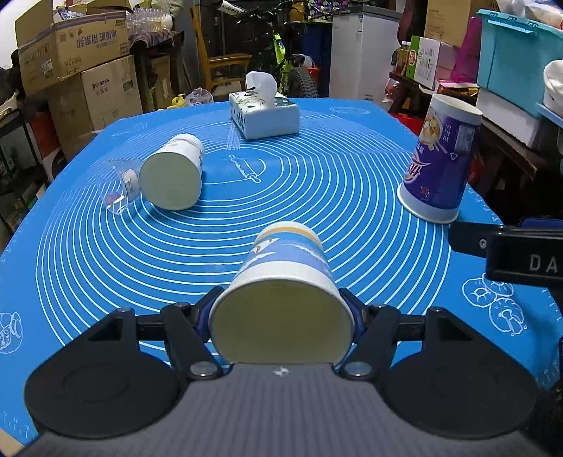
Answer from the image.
Is the distance from the camera to pixel (337, 24) greater than the distance to the blue mat located at (316, 197)?
yes

The white cup located at (174, 172) closer than the blue-and-white paper cup located at (285, 266)?
no

Is pixel (433, 417) more distant from the camera than 0.026 m?
yes

Camera-to-pixel (233, 308) range? (Unit: m) Round it. Tell me briefly.
I'd say 0.10 m.

How far into the scene is the tissue box located at (263, 112), counting from the camera? (Unit: m) Round it. Tell me briefly.
Roughly 0.36 m.

